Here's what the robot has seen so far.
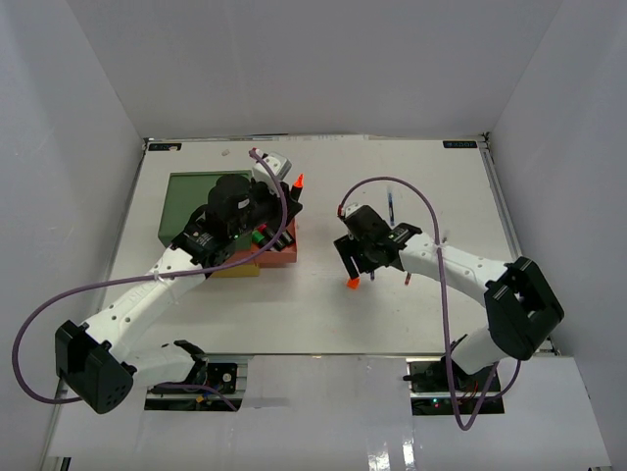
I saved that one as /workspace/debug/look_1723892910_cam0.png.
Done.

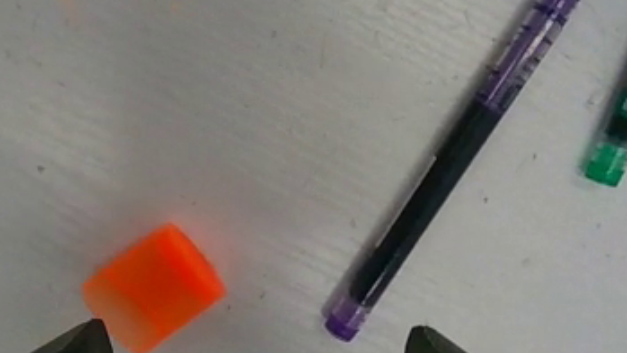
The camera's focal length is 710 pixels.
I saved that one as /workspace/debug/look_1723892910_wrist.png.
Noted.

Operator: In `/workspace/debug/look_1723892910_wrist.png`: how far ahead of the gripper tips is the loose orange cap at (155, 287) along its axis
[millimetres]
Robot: 35 millimetres in the pointing direction.
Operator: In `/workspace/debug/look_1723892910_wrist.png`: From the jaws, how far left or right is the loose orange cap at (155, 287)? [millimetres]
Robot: That's 30 millimetres to the left.
